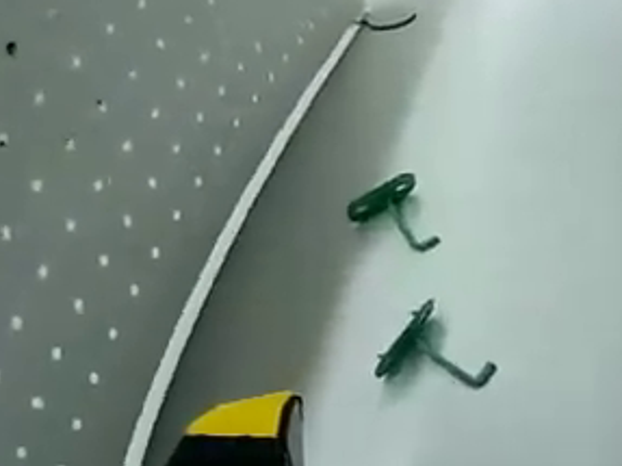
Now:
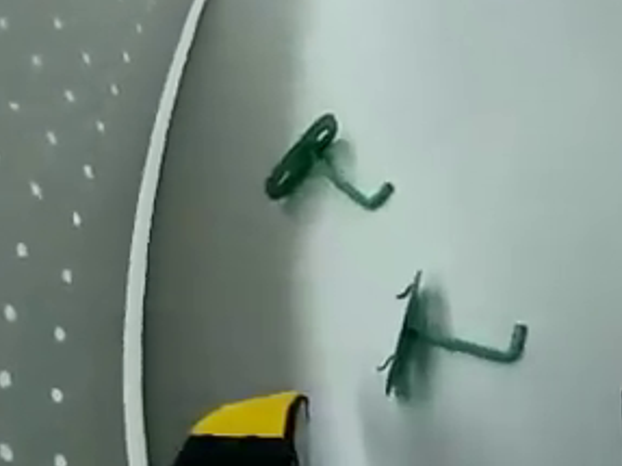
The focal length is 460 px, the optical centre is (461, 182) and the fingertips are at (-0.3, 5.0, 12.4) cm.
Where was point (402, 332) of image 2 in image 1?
[403, 336]
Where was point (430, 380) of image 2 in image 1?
[411, 384]
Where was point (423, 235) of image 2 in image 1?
[452, 278]
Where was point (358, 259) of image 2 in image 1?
[395, 284]
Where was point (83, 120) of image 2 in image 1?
[199, 139]
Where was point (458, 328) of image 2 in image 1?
[447, 351]
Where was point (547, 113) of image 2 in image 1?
[577, 215]
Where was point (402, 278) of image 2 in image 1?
[422, 304]
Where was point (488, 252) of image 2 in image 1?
[492, 304]
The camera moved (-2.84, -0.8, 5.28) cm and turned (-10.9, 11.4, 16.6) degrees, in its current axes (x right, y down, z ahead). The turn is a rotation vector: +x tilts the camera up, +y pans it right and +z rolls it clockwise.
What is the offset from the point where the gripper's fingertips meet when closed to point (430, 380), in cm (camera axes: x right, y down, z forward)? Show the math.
Same point in image 1: (411, 384)
Lens distortion: large, but it mostly cancels out here
Without the rotation = (411, 384) rotated by (10.9, -11.4, -16.6) degrees = (369, 310)
Parallax in y = 310 − 380 = -70 px
Pixels from centre = 310 − 182 = 128 px
Depth = (focal length × move down − pixels from centre × move ahead) / parallax = (460 × (-0.8) − 128 × 5.28) / (-70) = (-368 − 675.84) / (-70) = -1043.84 / (-70) = 14.9 cm
Right of the camera ≈ -1.1 cm
Down from the camera ≈ 6.9 cm
Offset = (right, down, depth) − fingertips = (-1.1, 6.9, 14.9) − (-0.3, 5.0, 12.4) = (-0.8, 1.9, 2.5) cm
Is that point where the fingertips would close? no
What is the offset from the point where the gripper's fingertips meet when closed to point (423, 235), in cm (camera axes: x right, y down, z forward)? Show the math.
Same point in image 1: (452, 278)
Lens distortion: small
Without the rotation = (452, 278) rotated by (10.9, -11.4, -16.6) degrees = (377, 203)
Parallax in x = 377 − 423 = -46 px
Pixels from centre = 377 − 461 = -84 px
Depth = (focal length × move right − pixels from centre × move ahead) / parallax = (460 × (-2.84) − (-84) × 5.28) / (-46) = (-1306.4 − (-443.52)) / (-46) = -862.88 / (-46) = 18.8 cm
Right of the camera = (x − centre x) × depth / focal length = (423 − 461) × 18.8 / 460 = -1.6 cm
Down from the camera = (y − centre y) × depth / focal length = (235 − 182) × 18.8 / 460 = 2.2 cm
Offset = (right, down, depth) − fingertips = (-1.6, 2.2, 18.8) − (-0.3, 5.0, 12.4) = (-1.3, -2.8, 6.4) cm
Is that point where the fingertips would close? no
